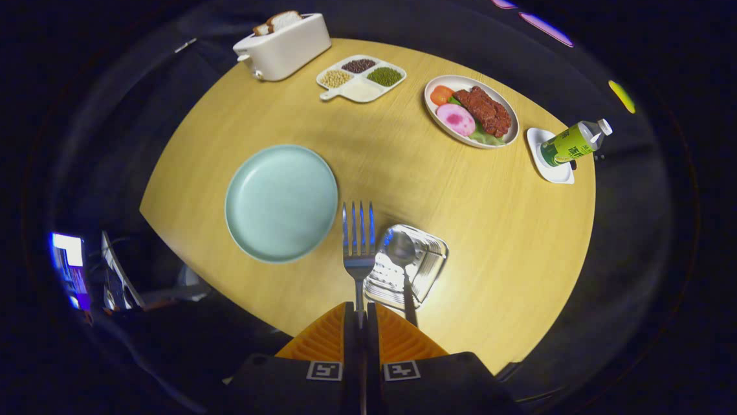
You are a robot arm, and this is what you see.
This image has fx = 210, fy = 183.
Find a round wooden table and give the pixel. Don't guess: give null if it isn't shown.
494,239
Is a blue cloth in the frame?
no
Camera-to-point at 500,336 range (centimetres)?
26.4 cm.
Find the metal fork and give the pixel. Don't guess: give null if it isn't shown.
359,262
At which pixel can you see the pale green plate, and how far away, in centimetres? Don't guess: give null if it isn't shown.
281,202, 33.3 cm
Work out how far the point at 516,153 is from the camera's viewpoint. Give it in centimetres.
Estimated at 33.3 cm.
